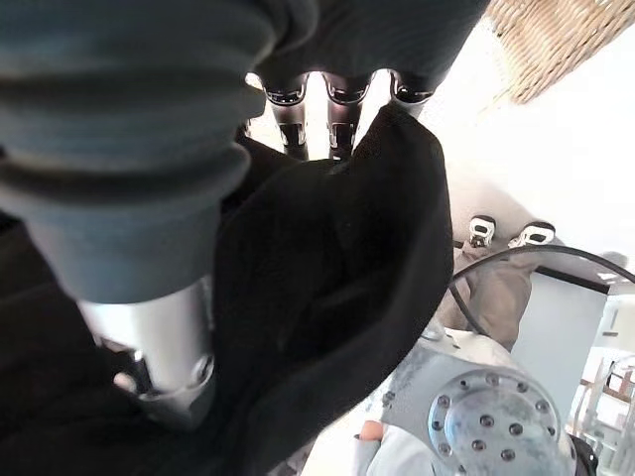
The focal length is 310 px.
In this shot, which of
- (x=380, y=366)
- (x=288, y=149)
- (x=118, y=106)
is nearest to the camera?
(x=118, y=106)

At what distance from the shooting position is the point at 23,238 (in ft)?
0.40

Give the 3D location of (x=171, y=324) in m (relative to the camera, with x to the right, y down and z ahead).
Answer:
(-0.029, 0.016, 0.070)

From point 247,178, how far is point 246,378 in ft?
0.24

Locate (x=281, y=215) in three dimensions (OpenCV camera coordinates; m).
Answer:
(-0.008, -0.014, 0.114)

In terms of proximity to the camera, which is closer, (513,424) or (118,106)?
(118,106)

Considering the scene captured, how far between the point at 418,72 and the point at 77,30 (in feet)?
0.26

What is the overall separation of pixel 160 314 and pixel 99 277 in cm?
1.4

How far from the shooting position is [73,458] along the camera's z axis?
7.7cm

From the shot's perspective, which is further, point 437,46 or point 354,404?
point 354,404

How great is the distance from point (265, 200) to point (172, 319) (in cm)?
5.8

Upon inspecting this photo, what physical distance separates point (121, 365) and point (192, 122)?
58 millimetres

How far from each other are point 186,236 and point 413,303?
0.08 meters

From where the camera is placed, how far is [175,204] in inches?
2.19

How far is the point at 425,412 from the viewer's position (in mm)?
190

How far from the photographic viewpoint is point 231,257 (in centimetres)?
10.4

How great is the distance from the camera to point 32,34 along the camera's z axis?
38mm

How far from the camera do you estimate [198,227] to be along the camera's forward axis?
6.3 centimetres

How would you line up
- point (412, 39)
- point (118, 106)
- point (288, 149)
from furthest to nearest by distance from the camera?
1. point (288, 149)
2. point (412, 39)
3. point (118, 106)

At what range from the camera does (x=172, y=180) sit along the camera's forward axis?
5.5 centimetres

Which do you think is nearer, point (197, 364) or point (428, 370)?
point (197, 364)

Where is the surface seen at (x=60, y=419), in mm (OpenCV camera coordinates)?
(-63, 44, 81)

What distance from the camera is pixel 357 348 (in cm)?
9.6
